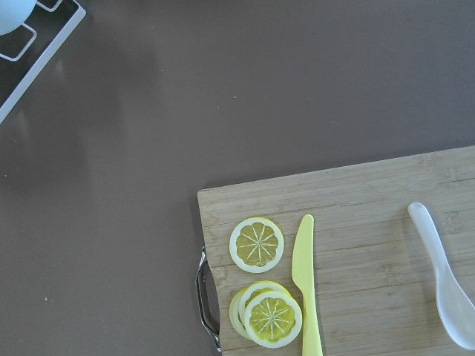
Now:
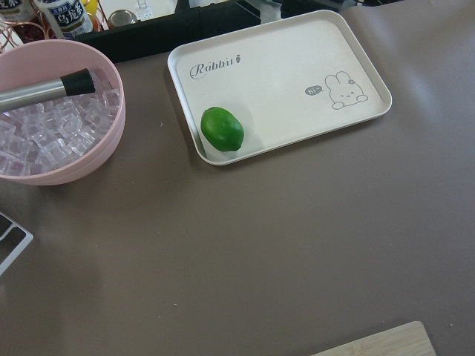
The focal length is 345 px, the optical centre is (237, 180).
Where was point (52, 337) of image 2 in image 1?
[111, 115]
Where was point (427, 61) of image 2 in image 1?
out of view
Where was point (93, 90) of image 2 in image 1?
out of view
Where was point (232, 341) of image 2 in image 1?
[291, 139]
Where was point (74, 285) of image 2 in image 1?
[131, 67]
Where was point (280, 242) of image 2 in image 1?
[359, 41]
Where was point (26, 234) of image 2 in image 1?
[78, 8]
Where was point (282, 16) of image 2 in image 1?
out of view
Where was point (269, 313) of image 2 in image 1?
[334, 116]
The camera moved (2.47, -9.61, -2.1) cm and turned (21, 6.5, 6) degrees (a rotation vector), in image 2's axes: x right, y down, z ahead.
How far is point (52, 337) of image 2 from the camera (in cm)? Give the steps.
In image 1: (111, 115)
Lens distortion: small
Corrected for the turn = (111, 115) rotated by (-21, -6.5, -6) degrees = (64, 259)
Disparity in y = 259 - 337 = -78 px
Pixels from centre = 259 - 180 = 79 px
Depth = (focal length · move down - pixels from centre · move ahead) / disparity = (345 · (-9.61) - 79 · (-2.1)) / (-78) = (-3315.45 - (-165.9)) / (-78) = -3149.55 / (-78) = 40.4 cm
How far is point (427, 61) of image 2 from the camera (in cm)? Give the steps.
In image 1: out of view, so can't triangulate
Depth ≈ 56.9 cm
